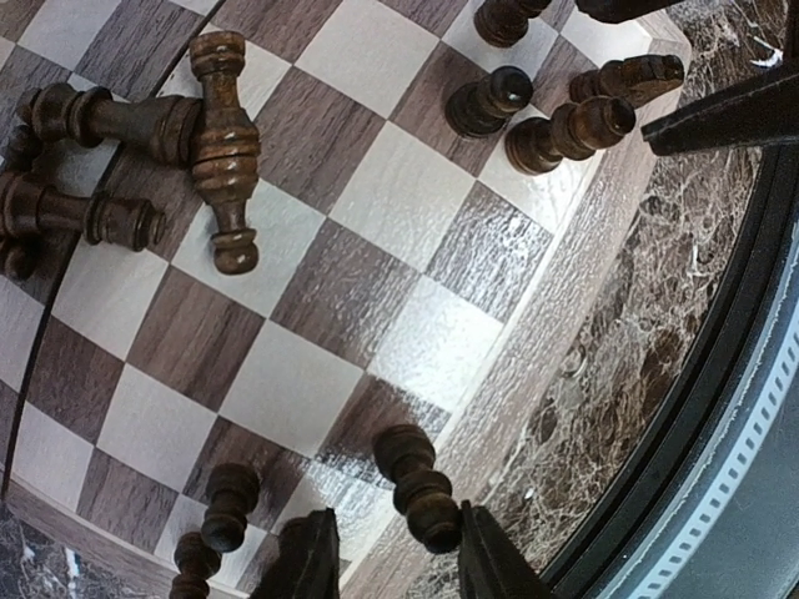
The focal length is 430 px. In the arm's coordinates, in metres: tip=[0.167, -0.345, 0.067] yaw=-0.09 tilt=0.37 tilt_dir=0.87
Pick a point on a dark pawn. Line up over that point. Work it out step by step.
Dark pawn: at (483, 105)
Going straight down, the gripper lands at: (399, 528)
Gap right in the image ≈ 0.025 m
Gap up in the image ≈ 0.100 m
Image right, in the arm's axes = (cos(yaw), sin(yaw)) = (cos(-0.09), sin(-0.09)) = (0.996, -0.090)
Image up, in the arm's axes = (-sin(yaw), cos(yaw)) = (0.090, 0.996)
Move = gap right * image right + gap up * image up = 0.025 * (0.996, -0.090) + 0.100 * (0.090, 0.996) = (0.034, 0.097) m
Goal = tip + move = (0.167, -0.345) + (0.034, 0.097) = (0.201, -0.248) m
Distance to move = sqrt(0.034^2 + 0.097^2) = 0.103 m
Already lined up (within 0.02 m)? 0.103 >= 0.02, so no
